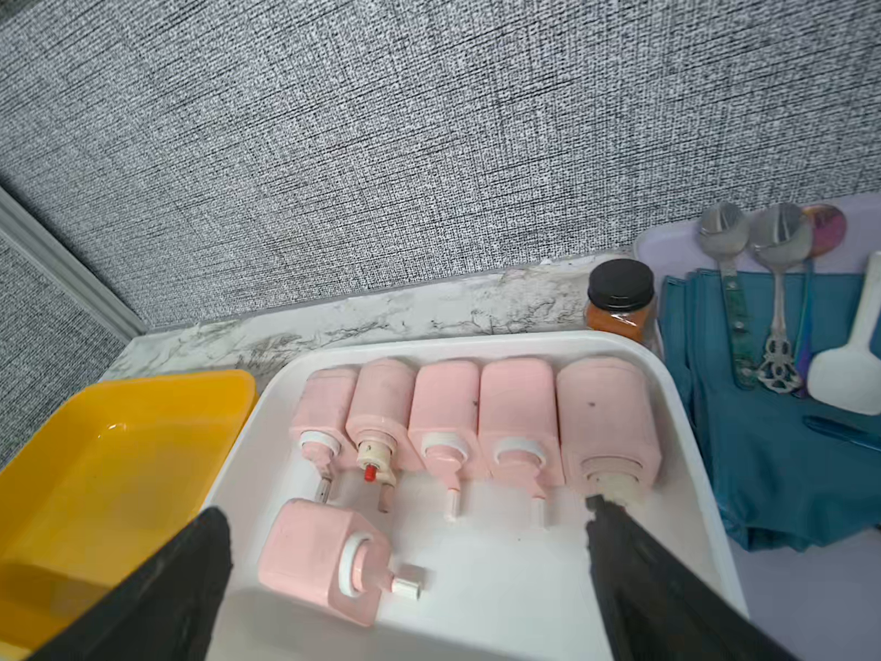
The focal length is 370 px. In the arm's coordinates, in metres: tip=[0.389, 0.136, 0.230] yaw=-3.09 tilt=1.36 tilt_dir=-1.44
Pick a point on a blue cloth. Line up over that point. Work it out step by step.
Blue cloth: pixel (807, 457)
Spot straight below the gripper: below the picture
Offset right in the picture: about 0.199 m
Offset up in the picture: about 0.089 m
Picture right, in the arm's axes = (cos(yaw), sin(yaw)) = (cos(-3.09), sin(-3.09)) = (-0.999, -0.052)
Picture up, in the arm's axes = (-sin(yaw), cos(yaw)) = (0.052, -0.999)
Move = offset right * picture right + offset up * picture up = 0.199 * (-0.999, -0.052) + 0.089 * (0.052, -0.999) = (-0.194, -0.099) m
Goal = tip + move = (0.389, 0.136) + (-0.194, -0.099) = (0.195, 0.037) m
Length of the move = sqrt((-0.194)^2 + (-0.099)^2) = 0.218 m
Lined up before the move (within 0.02 m)? 0.218 >= 0.02, so no
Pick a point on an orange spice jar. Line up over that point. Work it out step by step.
Orange spice jar: pixel (621, 301)
Spot straight below the gripper: below the picture
Offset right in the picture: about 0.124 m
Offset up in the picture: about 0.175 m
Picture right, in the arm's axes = (cos(yaw), sin(yaw)) = (cos(-3.09), sin(-3.09)) = (-0.999, -0.052)
Picture up, in the arm's axes = (-sin(yaw), cos(yaw)) = (0.052, -0.999)
Move = offset right * picture right + offset up * picture up = 0.124 * (-0.999, -0.052) + 0.175 * (0.052, -0.999) = (-0.115, -0.181) m
Goal = tip + move = (0.389, 0.136) + (-0.115, -0.181) = (0.274, -0.045) m
Length of the move = sqrt((-0.115)^2 + (-0.181)^2) = 0.214 m
Lined up before the move (within 0.02 m)? 0.214 >= 0.02, so no
